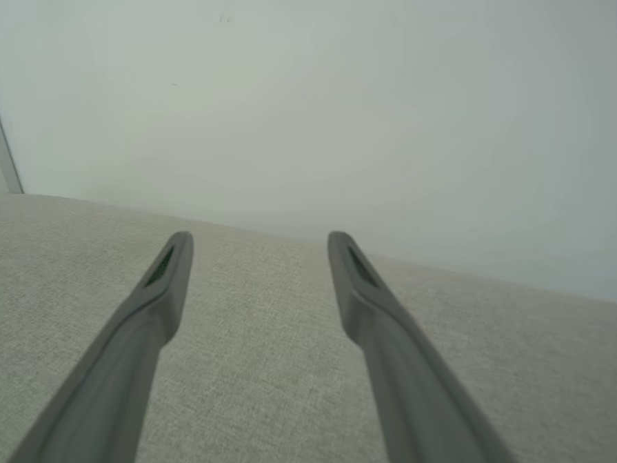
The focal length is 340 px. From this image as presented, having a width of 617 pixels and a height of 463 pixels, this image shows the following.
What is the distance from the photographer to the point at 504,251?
50.7cm

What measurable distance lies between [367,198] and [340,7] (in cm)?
26.3

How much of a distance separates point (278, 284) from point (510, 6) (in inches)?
16.07

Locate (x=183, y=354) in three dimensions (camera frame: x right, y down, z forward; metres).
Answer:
(-0.082, 0.081, 0.212)

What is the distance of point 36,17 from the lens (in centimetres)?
56.3

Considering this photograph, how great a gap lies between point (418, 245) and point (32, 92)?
2.774 ft

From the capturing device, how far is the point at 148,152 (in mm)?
613

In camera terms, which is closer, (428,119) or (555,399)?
(555,399)

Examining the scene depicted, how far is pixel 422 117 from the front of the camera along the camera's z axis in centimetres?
46.7

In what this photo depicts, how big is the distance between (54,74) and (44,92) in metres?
0.060

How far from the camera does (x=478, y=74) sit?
43.3 centimetres

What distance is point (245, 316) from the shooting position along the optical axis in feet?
0.827

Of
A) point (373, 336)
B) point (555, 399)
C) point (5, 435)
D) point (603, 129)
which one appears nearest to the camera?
point (373, 336)

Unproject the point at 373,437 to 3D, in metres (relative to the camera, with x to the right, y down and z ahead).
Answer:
(0.033, 0.105, 0.179)

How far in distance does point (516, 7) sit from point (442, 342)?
15.30 inches

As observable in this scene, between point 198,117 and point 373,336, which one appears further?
point 198,117

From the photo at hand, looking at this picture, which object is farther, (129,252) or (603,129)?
(603,129)

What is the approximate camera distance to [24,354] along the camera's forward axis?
7.71 inches

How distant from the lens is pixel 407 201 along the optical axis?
514mm

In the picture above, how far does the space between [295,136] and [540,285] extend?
1.334 feet

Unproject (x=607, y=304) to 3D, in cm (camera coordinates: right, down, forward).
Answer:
(26.8, 6.6, 33.4)

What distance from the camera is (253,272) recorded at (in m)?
0.312

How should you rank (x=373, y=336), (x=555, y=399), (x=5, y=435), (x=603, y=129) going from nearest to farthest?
1. (x=373, y=336)
2. (x=5, y=435)
3. (x=555, y=399)
4. (x=603, y=129)
